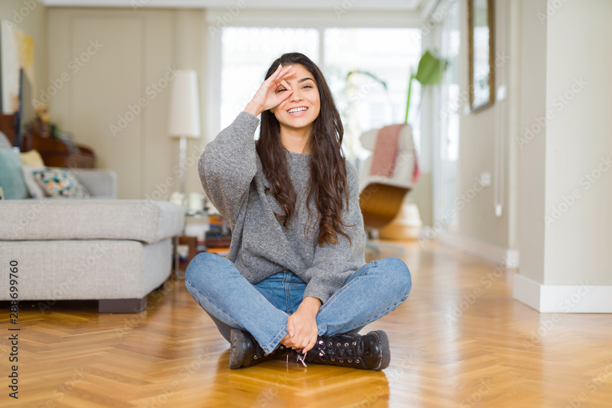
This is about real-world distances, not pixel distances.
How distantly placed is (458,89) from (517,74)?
1370 millimetres

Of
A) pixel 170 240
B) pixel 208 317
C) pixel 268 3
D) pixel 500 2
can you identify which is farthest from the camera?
pixel 268 3

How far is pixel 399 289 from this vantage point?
1.35 meters

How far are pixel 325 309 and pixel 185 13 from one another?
550 cm

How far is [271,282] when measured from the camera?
58.4 inches

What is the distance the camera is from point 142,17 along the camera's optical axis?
5.94m

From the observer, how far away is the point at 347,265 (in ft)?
4.65

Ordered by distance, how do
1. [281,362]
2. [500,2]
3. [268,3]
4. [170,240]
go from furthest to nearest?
1. [268,3]
2. [500,2]
3. [170,240]
4. [281,362]

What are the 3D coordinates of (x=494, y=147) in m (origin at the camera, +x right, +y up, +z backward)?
(1.42, 0.43, -3.75)

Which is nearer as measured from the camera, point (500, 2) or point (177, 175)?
point (500, 2)

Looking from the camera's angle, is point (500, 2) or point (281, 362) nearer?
point (281, 362)

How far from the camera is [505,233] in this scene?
355cm

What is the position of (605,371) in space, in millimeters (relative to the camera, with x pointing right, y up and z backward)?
(795, -445, -1324)

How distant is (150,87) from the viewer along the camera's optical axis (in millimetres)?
5965

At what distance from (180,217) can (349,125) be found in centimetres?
376

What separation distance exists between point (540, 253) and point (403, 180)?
73.8 inches

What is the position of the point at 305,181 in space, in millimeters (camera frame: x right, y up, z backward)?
(-1, 67, -1511)

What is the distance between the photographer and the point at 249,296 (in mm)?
1284

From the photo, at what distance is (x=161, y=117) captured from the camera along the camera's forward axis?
597cm

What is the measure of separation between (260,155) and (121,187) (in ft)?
16.0

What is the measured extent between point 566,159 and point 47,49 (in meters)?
5.84

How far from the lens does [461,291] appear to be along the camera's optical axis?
8.38ft
